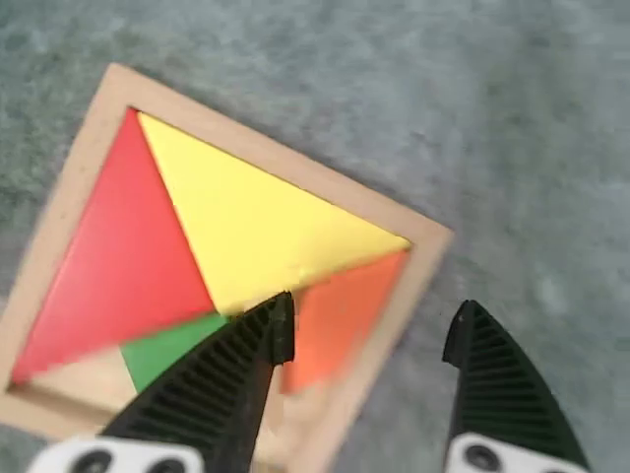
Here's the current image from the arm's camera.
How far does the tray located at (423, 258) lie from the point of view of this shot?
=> 15.5 cm
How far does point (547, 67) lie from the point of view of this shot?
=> 15.9 cm
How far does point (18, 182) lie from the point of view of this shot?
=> 14.1 cm
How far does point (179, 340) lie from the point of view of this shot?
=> 14.7 cm
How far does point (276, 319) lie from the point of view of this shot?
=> 11.5 cm
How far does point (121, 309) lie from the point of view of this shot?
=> 14.3 cm
